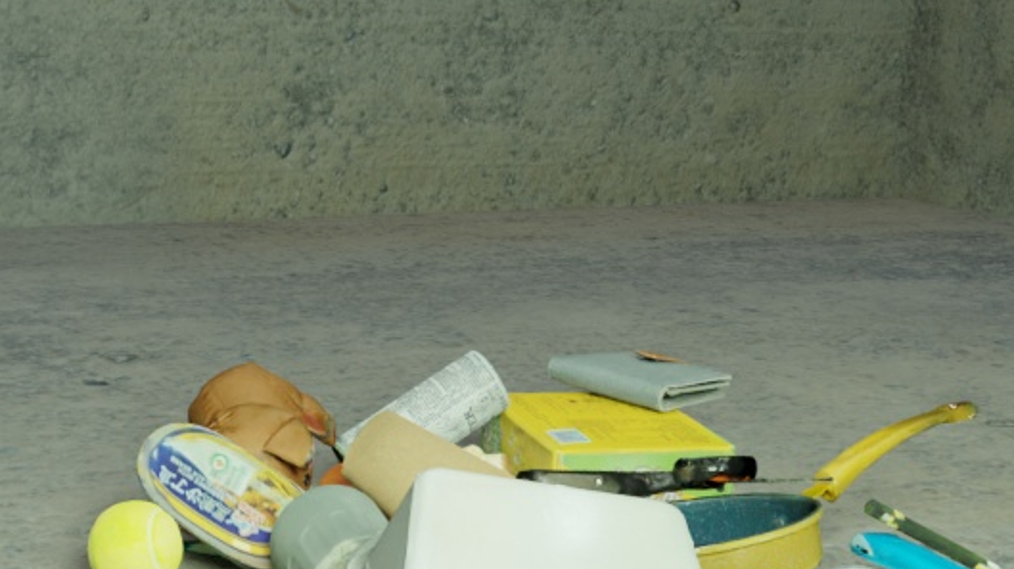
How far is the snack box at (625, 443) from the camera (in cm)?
148.1
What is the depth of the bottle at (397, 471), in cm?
131.4
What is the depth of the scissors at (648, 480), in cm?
109.9
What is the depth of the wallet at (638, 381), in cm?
155.3
